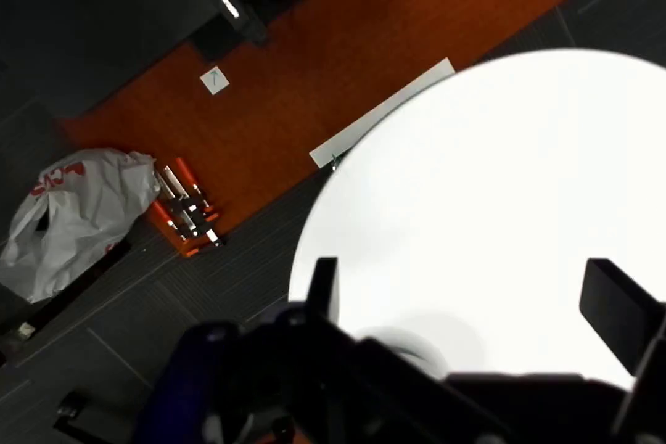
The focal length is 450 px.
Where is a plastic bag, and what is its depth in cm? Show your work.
Pixel: (81, 216)
Opposite edges: (13, 292), (123, 153)
Span in the image = sqrt((123 - 13)**2 + (292 - 153)**2) = 177 px
Real span ~ 38.4 cm
Distance = focal length * real span / span in the image = 450 * 38.4 / 177 = 97.6 cm
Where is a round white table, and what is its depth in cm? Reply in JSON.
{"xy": [531, 155], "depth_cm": 49.6}
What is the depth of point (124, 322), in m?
1.278
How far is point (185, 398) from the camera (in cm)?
8.7
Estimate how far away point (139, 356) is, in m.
1.317
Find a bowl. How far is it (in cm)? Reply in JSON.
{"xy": [417, 341], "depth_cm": 55.4}
